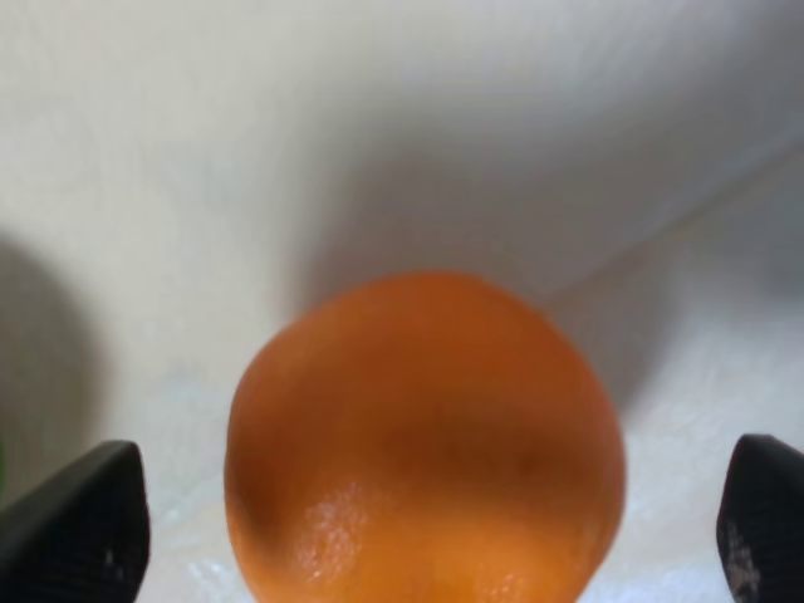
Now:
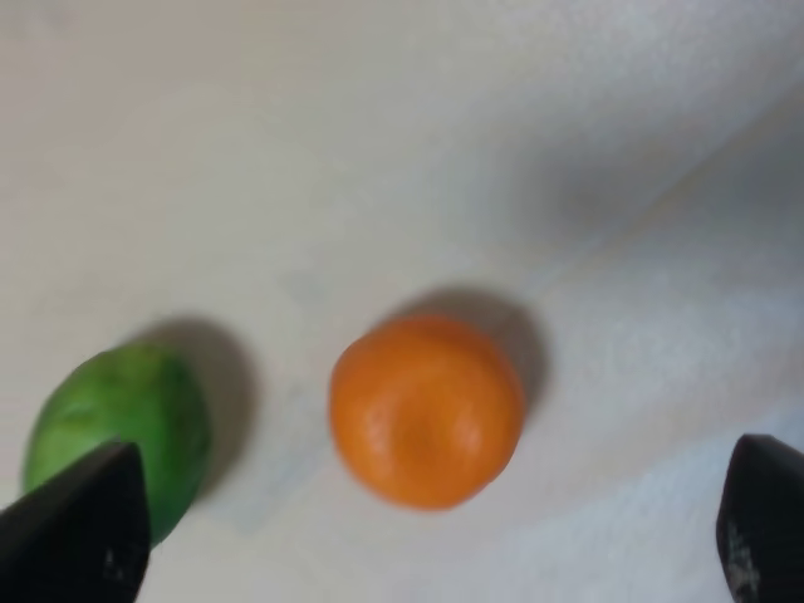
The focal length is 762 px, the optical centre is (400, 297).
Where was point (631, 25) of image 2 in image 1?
out of view
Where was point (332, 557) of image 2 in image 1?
out of view
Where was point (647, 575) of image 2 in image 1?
out of view
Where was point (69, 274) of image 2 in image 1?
out of view
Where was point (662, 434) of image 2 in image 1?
out of view
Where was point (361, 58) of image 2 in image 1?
out of view
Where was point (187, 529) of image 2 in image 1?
out of view
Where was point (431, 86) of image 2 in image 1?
out of view
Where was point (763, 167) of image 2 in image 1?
out of view
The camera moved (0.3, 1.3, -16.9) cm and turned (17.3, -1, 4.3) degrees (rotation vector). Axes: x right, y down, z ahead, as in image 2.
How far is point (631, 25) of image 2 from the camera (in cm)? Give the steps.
Same point in image 1: out of view, so can't triangulate
Depth ≈ 25.5 cm
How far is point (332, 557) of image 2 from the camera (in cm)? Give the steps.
Same point in image 1: out of view, so can't triangulate
Depth ≈ 26.5 cm
